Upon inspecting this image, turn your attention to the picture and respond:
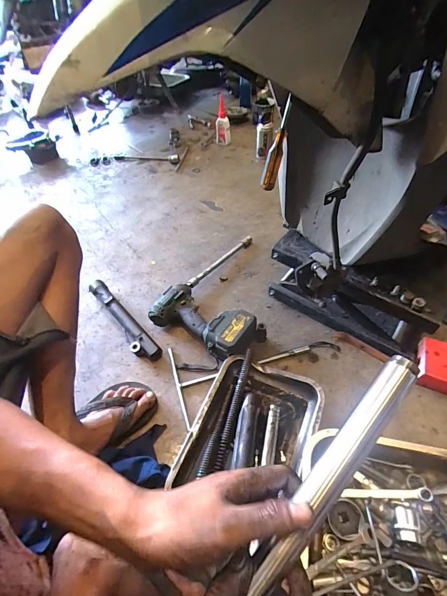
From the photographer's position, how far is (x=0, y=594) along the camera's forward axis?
41.4 centimetres

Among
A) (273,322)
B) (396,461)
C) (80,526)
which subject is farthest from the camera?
(273,322)

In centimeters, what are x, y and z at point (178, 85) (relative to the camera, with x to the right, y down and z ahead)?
(-22.8, -107.3, 163.6)

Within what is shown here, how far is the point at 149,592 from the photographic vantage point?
1.458 feet

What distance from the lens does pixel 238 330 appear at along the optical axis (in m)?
0.718

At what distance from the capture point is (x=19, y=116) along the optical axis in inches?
79.42

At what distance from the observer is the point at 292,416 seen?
67.6 cm

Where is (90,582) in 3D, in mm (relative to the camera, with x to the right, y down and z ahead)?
(-170, 364, 415)

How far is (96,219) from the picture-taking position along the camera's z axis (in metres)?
1.150

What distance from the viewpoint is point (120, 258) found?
1.010m

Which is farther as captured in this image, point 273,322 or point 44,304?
point 273,322

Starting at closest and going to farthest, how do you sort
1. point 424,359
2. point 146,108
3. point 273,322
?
point 424,359
point 273,322
point 146,108

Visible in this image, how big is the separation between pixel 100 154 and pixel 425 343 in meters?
1.555

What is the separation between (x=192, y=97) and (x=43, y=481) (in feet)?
6.136

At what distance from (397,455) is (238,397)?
305mm

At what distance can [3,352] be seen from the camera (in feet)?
1.505

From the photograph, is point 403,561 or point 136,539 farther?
point 403,561

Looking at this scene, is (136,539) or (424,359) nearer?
(136,539)

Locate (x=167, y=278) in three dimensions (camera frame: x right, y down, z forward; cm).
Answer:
(-16.0, -5.8, 93.5)

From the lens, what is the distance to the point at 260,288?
89.0 centimetres

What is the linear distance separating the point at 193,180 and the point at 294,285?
0.652m

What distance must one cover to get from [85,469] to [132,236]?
899 mm

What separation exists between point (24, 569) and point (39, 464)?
0.348 m
